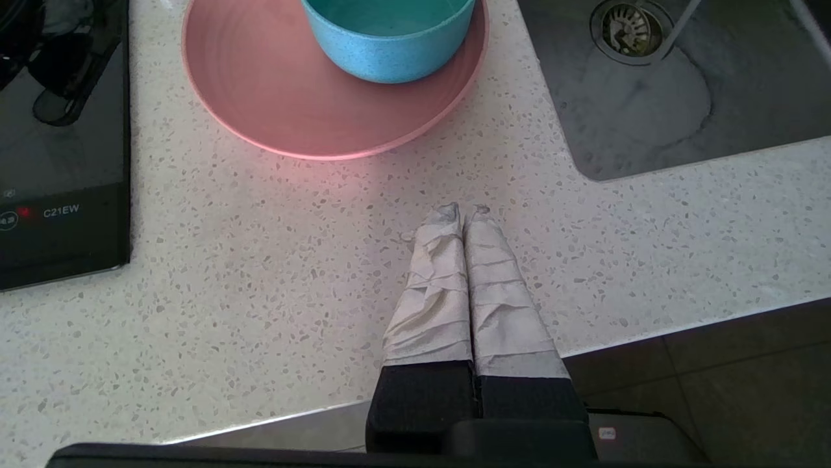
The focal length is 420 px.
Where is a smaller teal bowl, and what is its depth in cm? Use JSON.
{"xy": [391, 39], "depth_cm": 25.0}
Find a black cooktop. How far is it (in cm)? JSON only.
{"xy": [65, 83], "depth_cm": 30.0}
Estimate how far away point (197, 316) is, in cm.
25.6
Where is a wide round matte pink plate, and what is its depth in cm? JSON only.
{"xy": [310, 112], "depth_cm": 28.7}
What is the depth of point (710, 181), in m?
0.288
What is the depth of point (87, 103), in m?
0.295
